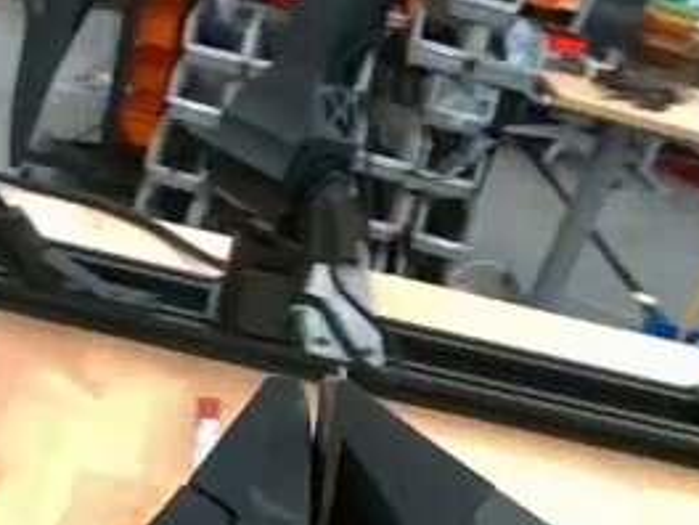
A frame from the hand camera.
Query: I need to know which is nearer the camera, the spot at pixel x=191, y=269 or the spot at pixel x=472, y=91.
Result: the spot at pixel x=191, y=269
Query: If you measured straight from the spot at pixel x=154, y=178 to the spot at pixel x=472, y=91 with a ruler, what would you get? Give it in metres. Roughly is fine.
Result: ~0.8 m
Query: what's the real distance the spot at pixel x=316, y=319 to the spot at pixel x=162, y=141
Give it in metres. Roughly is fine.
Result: ~1.7 m
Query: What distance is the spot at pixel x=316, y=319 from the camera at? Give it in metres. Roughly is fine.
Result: ~0.5 m
